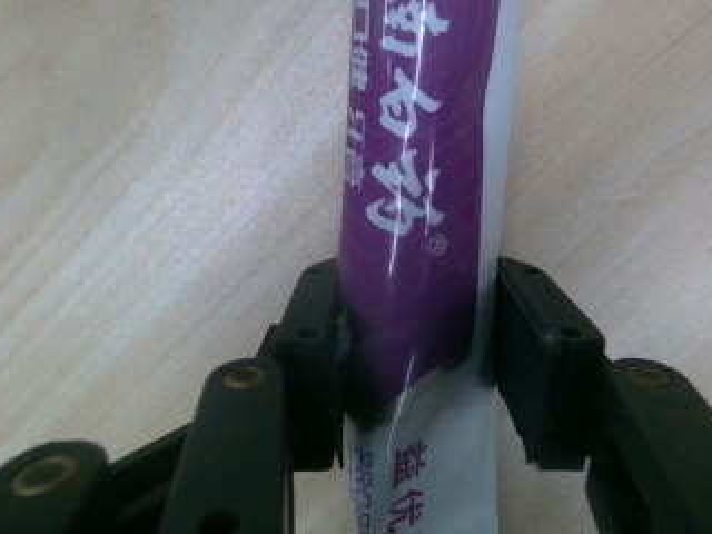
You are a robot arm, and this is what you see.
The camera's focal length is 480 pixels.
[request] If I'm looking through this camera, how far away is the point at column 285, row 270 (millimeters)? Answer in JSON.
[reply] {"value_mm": 110}
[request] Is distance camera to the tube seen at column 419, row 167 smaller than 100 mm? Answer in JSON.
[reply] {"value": true}
